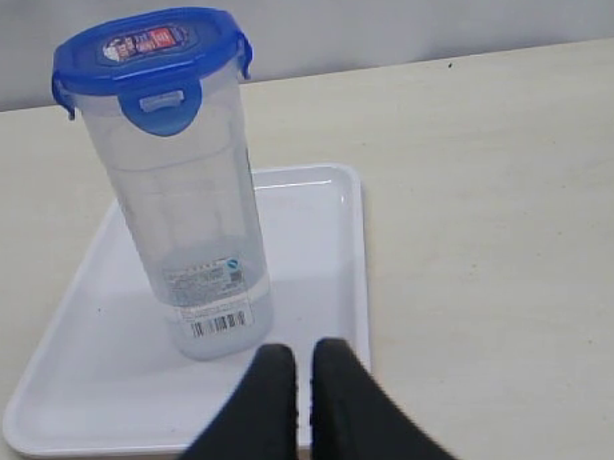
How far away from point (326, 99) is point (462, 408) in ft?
1.33

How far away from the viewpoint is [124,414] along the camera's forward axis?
0.35 m

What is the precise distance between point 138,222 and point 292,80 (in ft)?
1.47

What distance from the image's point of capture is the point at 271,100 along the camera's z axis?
2.250ft

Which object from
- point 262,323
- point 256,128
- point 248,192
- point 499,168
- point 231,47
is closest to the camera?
point 231,47

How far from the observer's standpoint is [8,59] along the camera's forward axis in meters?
0.73

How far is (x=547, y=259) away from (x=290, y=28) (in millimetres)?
404

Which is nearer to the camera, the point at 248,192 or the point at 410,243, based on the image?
the point at 248,192

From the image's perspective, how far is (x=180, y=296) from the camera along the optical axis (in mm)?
345

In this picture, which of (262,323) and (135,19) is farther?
(262,323)

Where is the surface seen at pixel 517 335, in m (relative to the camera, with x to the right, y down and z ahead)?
(0.117, 0.059, 0.376)

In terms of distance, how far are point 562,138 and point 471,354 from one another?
10.26 inches

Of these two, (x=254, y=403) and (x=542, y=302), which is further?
(x=542, y=302)

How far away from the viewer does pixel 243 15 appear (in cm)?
70.2

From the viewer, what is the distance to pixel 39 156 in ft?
2.09

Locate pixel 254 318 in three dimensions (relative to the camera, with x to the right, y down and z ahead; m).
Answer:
(-0.031, 0.051, 0.379)

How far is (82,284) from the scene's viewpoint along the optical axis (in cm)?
44.3

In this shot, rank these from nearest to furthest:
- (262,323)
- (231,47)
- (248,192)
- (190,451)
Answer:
(190,451) < (231,47) < (248,192) < (262,323)

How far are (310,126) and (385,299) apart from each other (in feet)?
0.86

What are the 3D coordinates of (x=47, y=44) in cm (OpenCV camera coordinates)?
(-28.6, -20.4, 71.8)

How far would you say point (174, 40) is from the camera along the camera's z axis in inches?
11.18

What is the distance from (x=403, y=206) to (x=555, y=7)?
339 mm

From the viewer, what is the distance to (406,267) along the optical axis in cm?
43.5
